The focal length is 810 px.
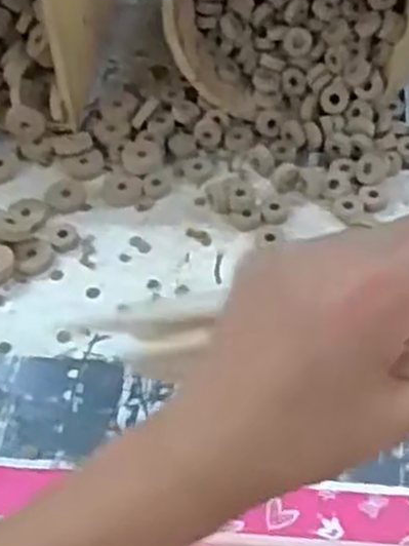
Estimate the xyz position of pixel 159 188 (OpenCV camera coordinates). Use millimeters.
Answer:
(-39, -73, 708)

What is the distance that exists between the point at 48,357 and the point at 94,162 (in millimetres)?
205

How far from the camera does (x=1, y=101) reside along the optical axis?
731 mm

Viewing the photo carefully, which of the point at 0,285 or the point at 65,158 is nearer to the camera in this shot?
the point at 0,285

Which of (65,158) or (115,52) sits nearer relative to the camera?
(65,158)

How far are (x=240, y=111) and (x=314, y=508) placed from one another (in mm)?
383

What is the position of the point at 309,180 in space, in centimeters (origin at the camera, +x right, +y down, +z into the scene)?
(8.9, -7.9, 69.5)

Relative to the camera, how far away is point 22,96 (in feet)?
2.377

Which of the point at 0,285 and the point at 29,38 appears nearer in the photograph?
the point at 0,285

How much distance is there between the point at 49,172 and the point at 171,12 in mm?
173

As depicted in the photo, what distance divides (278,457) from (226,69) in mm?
541

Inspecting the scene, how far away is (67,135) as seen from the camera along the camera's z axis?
29.30 inches

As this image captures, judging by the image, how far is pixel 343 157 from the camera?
71.6cm

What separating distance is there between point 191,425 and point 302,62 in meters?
0.549

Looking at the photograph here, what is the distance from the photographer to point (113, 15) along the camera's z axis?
89.3 cm

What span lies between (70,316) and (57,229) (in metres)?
0.090

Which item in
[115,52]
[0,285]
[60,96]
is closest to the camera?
[0,285]

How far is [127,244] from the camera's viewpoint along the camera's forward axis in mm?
671

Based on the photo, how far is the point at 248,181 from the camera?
0.711 meters

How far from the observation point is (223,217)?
681mm

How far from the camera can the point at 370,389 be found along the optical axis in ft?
0.885

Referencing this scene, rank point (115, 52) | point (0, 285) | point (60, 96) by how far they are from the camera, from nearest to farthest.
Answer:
point (0, 285) → point (60, 96) → point (115, 52)

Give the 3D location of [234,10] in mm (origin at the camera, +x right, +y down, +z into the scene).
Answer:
(27, -237, 745)
